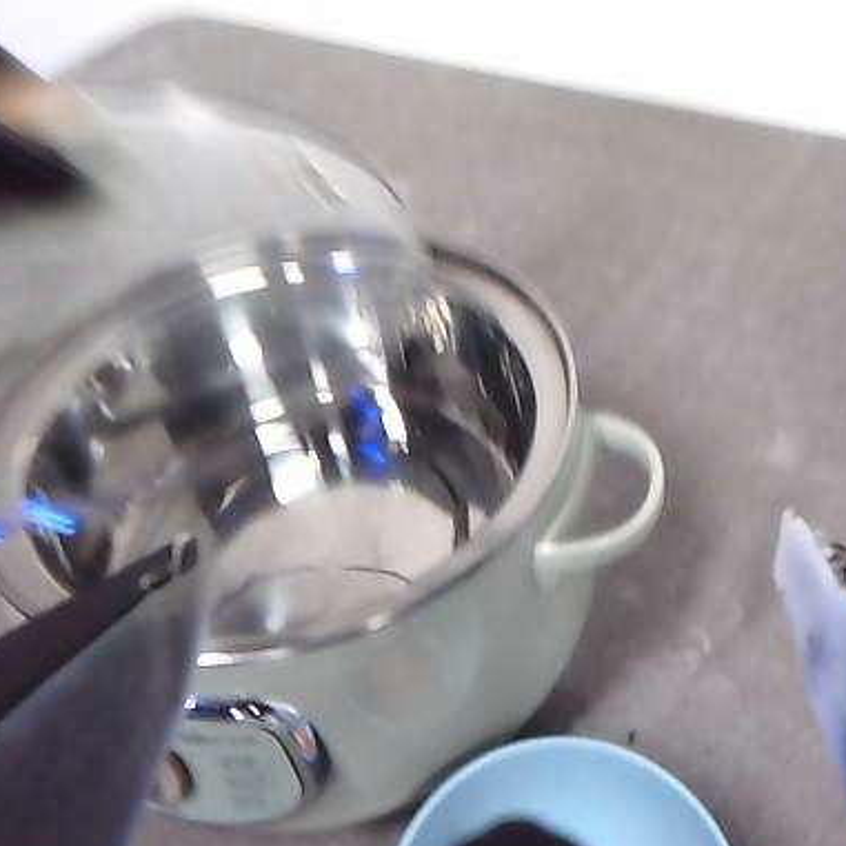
Measured along the approach axis, the fingertips are short of the steamer seen at 442,660 by 17.1 cm.
The forward offset of the plate seen at 662,816 from the gripper's fingertips along the gripper's pointing direction is 16.5 cm.
With respect to the fingers, the steamer seen at 442,660 is located on the left.
The lateral correction needed for the plate seen at 662,816 is to the right.
